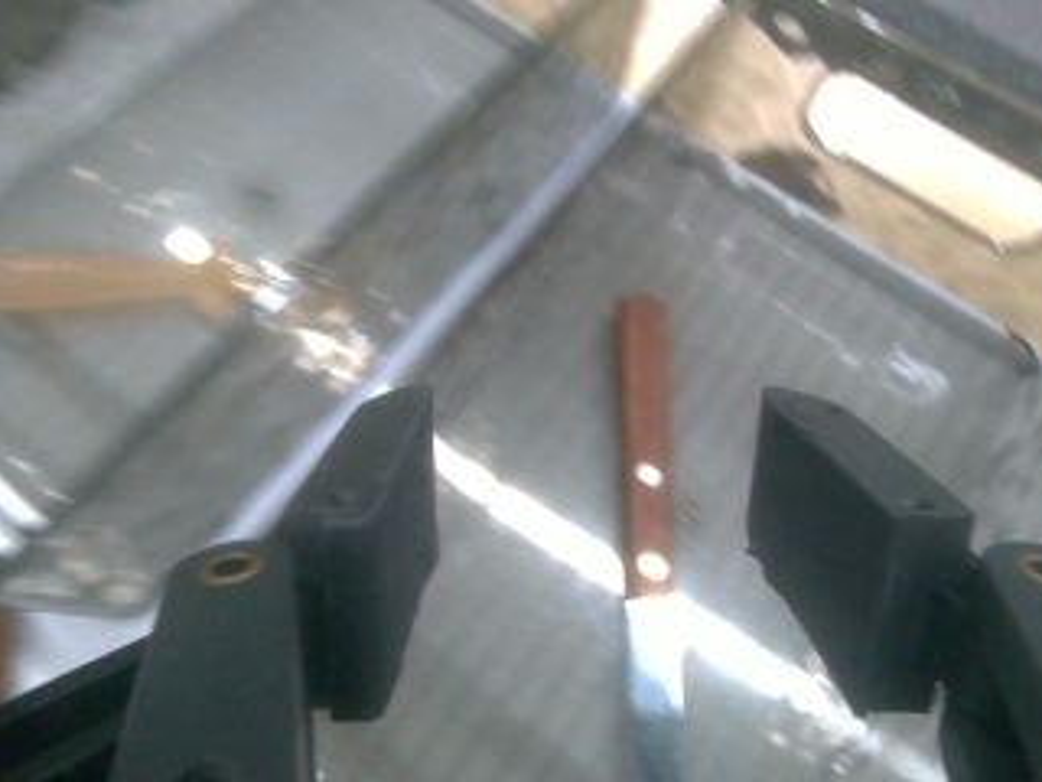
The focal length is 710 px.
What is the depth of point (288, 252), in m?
0.249
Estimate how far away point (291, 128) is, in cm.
26.8
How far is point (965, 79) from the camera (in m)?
0.197
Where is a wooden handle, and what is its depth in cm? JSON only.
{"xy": [643, 320], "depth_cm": 23.0}
